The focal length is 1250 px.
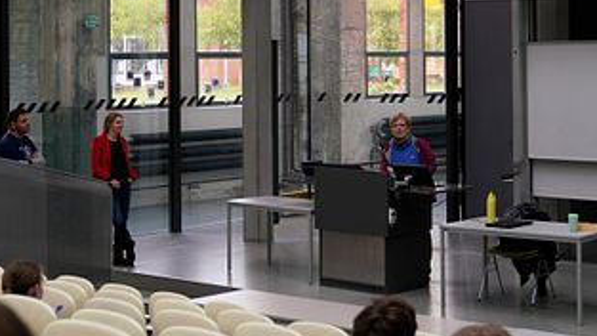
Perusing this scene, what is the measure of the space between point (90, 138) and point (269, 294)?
405 cm

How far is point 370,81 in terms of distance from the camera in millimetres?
14857

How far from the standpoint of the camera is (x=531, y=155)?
11827 mm

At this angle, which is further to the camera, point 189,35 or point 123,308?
point 189,35

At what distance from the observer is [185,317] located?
561 centimetres

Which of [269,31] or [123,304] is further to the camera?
[269,31]

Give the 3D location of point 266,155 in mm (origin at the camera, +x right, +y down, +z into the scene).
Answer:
(-354, -139, 13885)

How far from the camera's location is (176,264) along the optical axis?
12.2m

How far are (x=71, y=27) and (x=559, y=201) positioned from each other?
17.9 feet

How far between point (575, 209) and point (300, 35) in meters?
4.06

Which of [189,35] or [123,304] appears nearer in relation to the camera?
[123,304]

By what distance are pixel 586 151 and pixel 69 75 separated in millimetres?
5582

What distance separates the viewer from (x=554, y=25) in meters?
12.4

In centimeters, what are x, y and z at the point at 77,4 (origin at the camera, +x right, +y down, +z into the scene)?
(-236, -175, 1351)

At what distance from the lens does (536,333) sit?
8824 mm

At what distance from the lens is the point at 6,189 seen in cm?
1054

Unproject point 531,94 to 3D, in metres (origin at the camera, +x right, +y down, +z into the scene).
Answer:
(2.22, -0.70, 11.76)

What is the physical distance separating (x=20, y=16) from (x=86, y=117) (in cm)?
131

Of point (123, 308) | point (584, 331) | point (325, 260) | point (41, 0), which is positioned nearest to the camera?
point (123, 308)

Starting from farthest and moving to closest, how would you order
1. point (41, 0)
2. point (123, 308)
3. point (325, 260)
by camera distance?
1. point (41, 0)
2. point (325, 260)
3. point (123, 308)

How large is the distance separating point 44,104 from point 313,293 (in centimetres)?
423

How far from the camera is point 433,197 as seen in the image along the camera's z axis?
10832 millimetres

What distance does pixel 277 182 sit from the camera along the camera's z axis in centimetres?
1506
